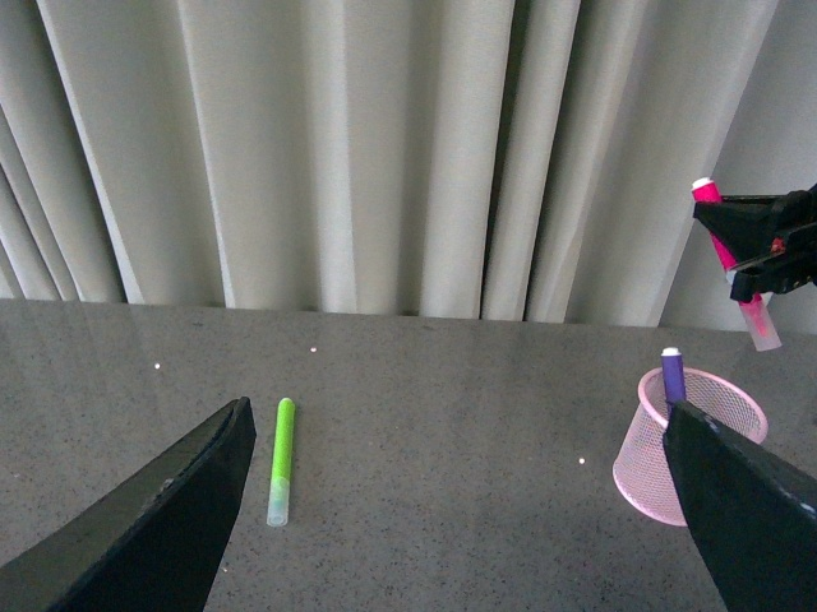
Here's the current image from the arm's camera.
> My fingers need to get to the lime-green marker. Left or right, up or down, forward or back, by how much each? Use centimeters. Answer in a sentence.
In gripper coordinates, the offset from the fingertips to the lime-green marker is 11.7 cm to the left, 25.6 cm down and 24.1 cm forward.
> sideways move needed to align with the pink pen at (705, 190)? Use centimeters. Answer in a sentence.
To line the gripper up with the pink pen at (705, 190), it needs to move 20.5 cm to the right.
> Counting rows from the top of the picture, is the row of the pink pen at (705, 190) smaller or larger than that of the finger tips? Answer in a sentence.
The row number is smaller for the pink pen at (705, 190).
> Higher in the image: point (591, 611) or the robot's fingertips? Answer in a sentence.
In the image, the robot's fingertips appear higher than point (591, 611).
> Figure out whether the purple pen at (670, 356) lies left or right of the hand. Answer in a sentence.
To reach the purple pen at (670, 356), the hand has to go right.
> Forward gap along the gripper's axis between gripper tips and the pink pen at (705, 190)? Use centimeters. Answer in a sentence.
Counting only the direction the gripper points, the pink pen at (705, 190) is ahead of the jaw tips by 28.1 cm.
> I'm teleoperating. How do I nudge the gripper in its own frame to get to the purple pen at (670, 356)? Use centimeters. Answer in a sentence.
The hand-frame displacement from the fingertips to the purple pen at (670, 356) is 20.1 cm to the right, 16.2 cm down and 25.5 cm forward.
